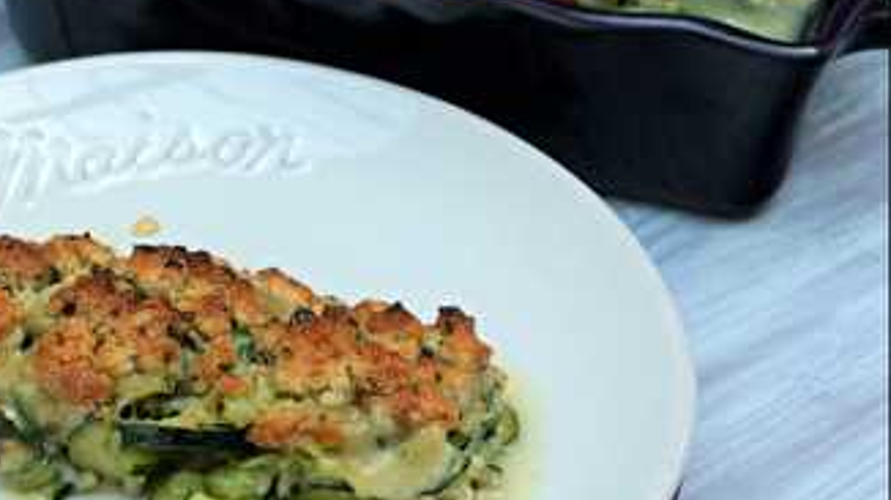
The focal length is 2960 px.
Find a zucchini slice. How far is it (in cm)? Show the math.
Position in the image: (184, 438)
Edge pixels: (118, 430), (255, 449)
Apparent span = sqrt((255 - 118)**2 + (449 - 430)**2) = 138 px
Physical span ~ 3.4 cm
Depth = focal length * physical span / apparent span = 2960 * 3.4 / 138 = 72.9 cm
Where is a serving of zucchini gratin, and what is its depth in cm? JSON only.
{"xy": [200, 397], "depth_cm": 73.0}
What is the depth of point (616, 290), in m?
0.793
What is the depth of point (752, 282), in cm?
86.6
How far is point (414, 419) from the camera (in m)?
0.714
